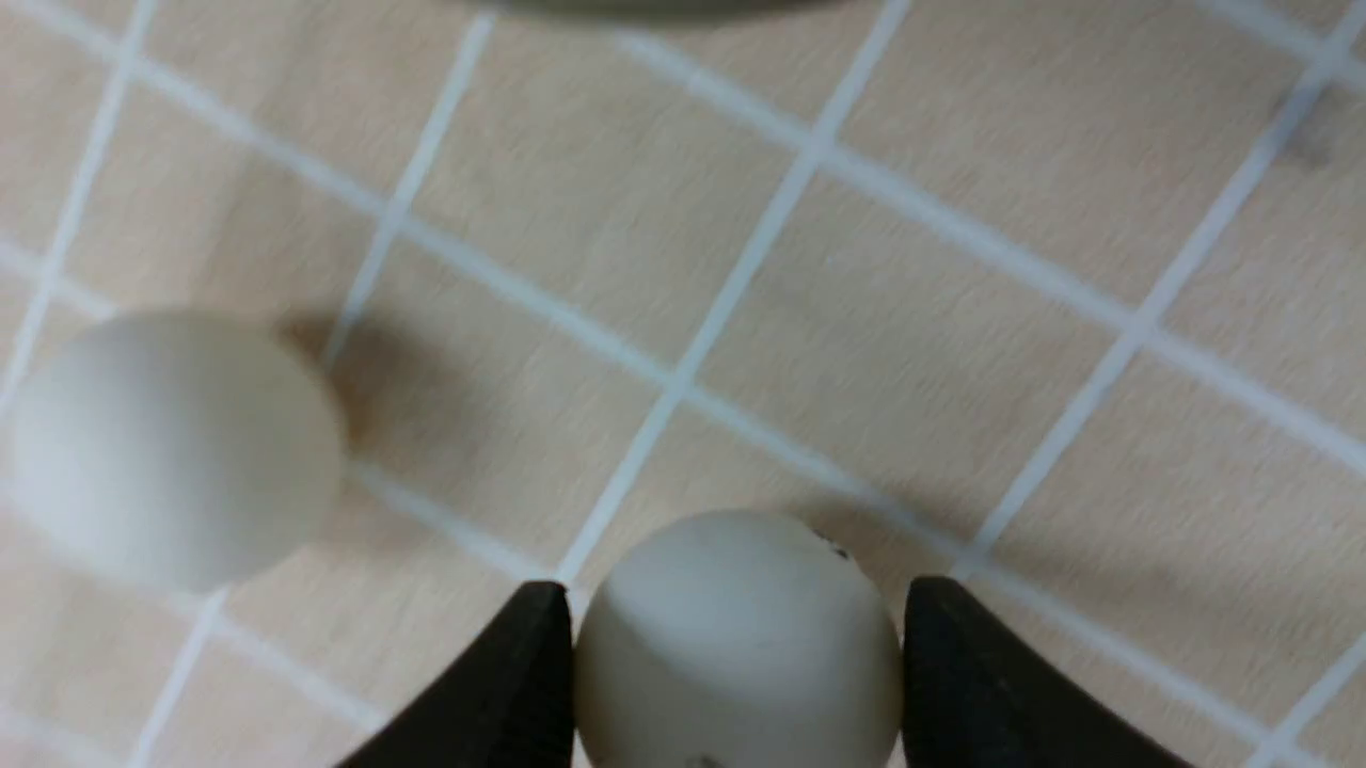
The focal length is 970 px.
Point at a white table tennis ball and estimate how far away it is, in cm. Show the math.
Position in the image: (737, 654)
Opposite edges: (578, 640), (896, 640)
Apparent size = 896 − 578 = 318 px
Actual size ≈ 3.4 cm
Distance = focal length × actual size / apparent size = 970 × 3.4 / 318 = 10.4 cm
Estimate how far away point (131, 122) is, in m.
0.145
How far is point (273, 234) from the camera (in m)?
0.144
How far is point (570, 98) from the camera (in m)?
0.133
